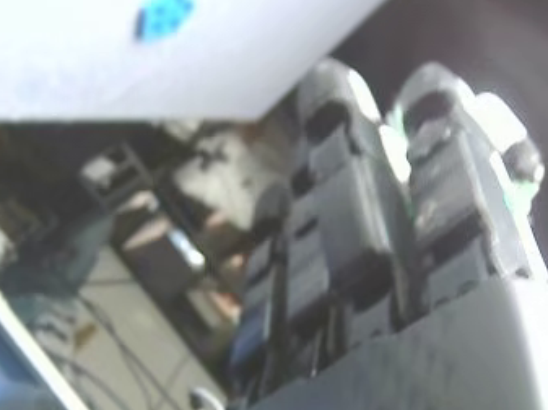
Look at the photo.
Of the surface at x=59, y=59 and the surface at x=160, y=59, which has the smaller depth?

The surface at x=59, y=59.

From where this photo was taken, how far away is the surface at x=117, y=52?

Roughly 49.1 cm.

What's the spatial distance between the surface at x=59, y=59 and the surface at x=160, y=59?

Around 14.0 cm, point to point.

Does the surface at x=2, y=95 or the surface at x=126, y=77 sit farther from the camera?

That's the surface at x=126, y=77.

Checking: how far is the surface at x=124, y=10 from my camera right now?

Around 45.2 cm.

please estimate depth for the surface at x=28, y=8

37.3 cm, roughly.

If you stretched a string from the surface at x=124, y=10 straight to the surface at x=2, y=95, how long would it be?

Close to 11.4 cm.

